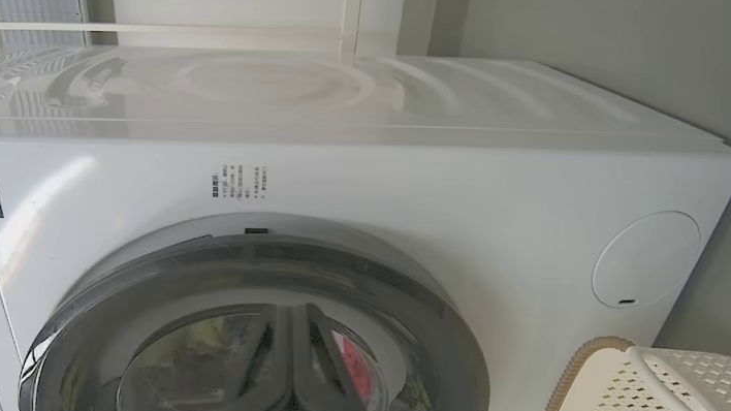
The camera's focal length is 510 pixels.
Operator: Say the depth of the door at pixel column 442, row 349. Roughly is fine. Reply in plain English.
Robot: From the lens, the door at pixel column 442, row 349 is about 44 centimeters away.
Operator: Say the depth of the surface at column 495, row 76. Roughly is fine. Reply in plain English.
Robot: From the lens, the surface at column 495, row 76 is about 64 centimeters away.
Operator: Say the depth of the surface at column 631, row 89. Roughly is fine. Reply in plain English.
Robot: From the lens, the surface at column 631, row 89 is about 60 centimeters away.
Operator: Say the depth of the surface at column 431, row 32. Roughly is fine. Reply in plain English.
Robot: From the lens, the surface at column 431, row 32 is about 95 centimeters away.
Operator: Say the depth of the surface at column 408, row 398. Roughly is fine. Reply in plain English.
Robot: From the lens, the surface at column 408, row 398 is about 50 centimeters away.
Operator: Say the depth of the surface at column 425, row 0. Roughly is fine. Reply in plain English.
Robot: From the lens, the surface at column 425, row 0 is about 96 centimeters away.
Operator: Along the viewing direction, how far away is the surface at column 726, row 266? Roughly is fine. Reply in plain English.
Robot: The distance between the lens and the surface at column 726, row 266 is 49 centimeters.
